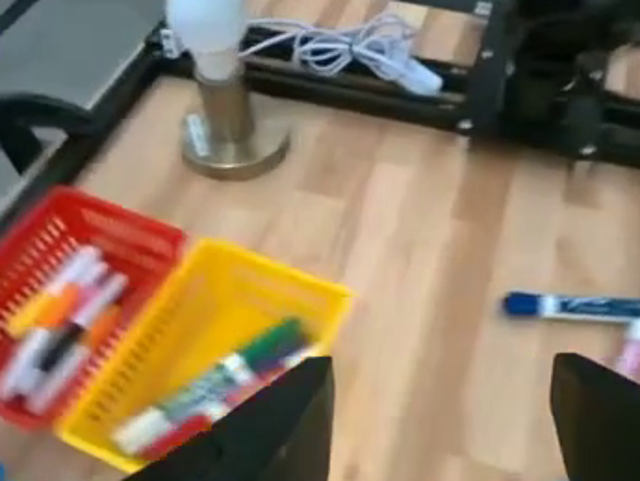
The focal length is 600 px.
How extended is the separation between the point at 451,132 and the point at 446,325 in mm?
206

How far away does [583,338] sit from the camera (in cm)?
40.9

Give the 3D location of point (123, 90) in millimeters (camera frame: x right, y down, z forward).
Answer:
(-180, -138, 593)

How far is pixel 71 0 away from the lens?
7.944 feet

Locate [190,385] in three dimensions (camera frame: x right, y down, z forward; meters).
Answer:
(-0.083, 0.094, 0.395)

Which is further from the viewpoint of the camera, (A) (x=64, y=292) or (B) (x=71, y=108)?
(B) (x=71, y=108)

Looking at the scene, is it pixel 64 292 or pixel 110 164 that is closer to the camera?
pixel 64 292

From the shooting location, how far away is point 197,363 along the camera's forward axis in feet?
1.38

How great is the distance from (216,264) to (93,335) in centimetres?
9.7

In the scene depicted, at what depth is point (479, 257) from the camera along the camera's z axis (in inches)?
18.12

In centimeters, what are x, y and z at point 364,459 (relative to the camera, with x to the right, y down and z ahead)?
(2.8, 13.8, 37.0)

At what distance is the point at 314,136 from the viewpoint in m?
0.56

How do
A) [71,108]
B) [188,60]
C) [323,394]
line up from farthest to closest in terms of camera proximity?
1. [188,60]
2. [71,108]
3. [323,394]

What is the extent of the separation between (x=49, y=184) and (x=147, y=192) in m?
0.08

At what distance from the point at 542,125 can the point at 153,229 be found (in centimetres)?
33.1

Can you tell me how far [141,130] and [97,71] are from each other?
1715 mm

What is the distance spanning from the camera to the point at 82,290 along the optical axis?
447mm

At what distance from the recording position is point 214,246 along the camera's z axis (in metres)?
0.41

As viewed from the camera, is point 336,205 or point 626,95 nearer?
point 336,205

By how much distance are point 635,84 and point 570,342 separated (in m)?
0.31

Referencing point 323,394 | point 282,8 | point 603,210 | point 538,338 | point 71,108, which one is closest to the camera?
point 323,394

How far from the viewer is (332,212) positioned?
0.50 metres

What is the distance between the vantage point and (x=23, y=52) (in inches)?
87.54
